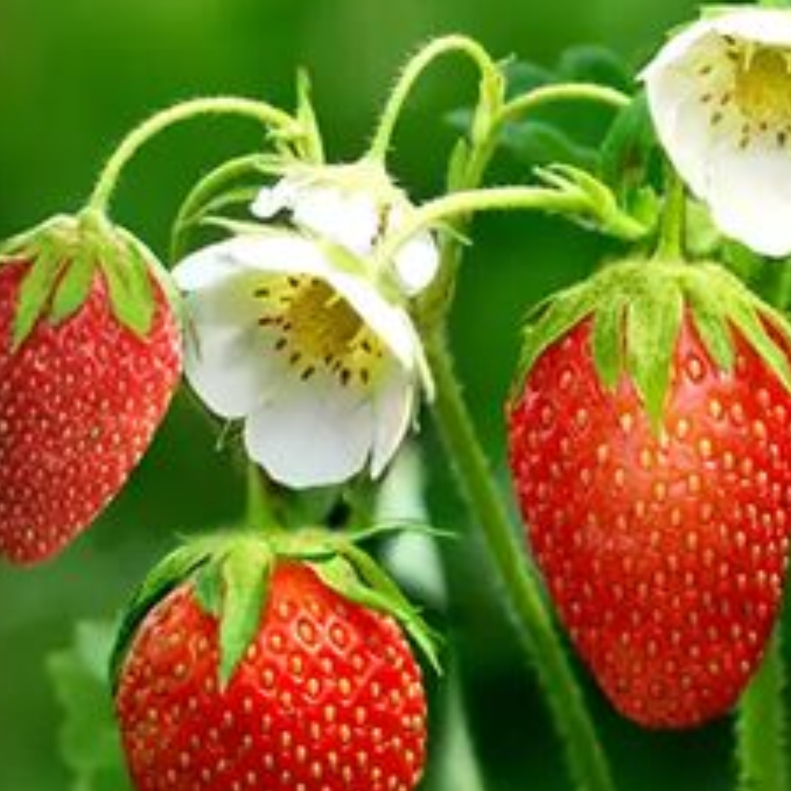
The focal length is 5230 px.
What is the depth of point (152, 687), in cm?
42.9
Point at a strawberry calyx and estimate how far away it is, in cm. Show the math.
Pixel: (246, 589)
Edge pixels: (131, 596), (397, 586)
Size in pixels = √((397 − 131)² + (596 − 586)²) = 266 px
True size ≈ 2.2 cm
Depth = focal length × true size / size in pixels = 5230 × 2.2 / 266 = 43.3 cm
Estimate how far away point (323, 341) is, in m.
0.416
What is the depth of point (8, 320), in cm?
43.3
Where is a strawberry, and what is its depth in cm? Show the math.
Pixel: (663, 481)
Edge pixels: (656, 264), (673, 726)
Size in pixels = √((673 − 656)² + (726 − 264)²) = 462 px
True size ≈ 3.8 cm
Depth = focal length × true size / size in pixels = 5230 × 3.8 / 462 = 43.0 cm
